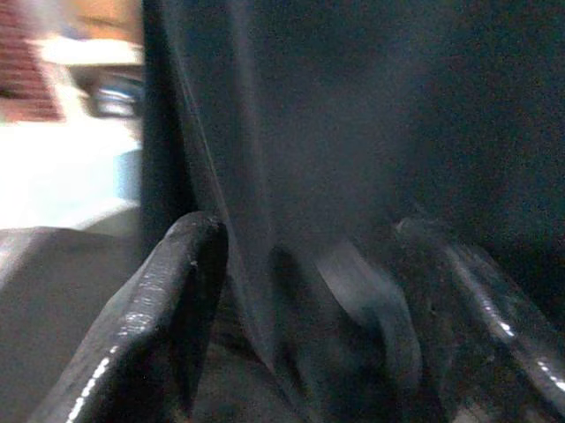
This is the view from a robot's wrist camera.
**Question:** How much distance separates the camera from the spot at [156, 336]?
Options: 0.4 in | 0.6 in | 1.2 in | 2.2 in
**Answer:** 2.2 in

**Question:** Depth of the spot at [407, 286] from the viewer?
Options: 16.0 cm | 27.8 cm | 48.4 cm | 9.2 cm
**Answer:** 9.2 cm

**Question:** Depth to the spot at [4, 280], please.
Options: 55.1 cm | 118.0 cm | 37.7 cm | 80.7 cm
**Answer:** 37.7 cm

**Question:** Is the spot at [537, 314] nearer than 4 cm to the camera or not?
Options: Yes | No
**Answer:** No

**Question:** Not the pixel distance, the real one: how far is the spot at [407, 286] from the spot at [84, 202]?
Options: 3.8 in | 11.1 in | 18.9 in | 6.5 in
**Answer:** 18.9 in

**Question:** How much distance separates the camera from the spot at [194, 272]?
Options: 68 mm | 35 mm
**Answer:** 68 mm

